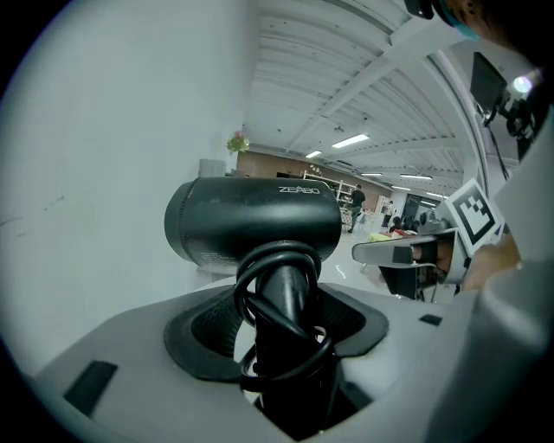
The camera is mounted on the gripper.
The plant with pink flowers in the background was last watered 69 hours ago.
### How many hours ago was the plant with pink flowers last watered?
It was last watered 69 hours ago.

### Estimate the true distance between the hair dryer at <252, 229> and the spot at <294, 201>. Reply in plain English.
Somewhere around 1.6 inches.

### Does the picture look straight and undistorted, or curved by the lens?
It looks curved by a wide fisheye lens, with dark corners around the edges.

### Estimate the camera's range to the spot at <239, 228>. Reply in plain English.
The camera is 3.9 inches from the spot at <239, 228>.

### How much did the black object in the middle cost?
Can't tell from the photo.

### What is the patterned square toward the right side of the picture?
It is a black and white marker tag with a blocky pattern.

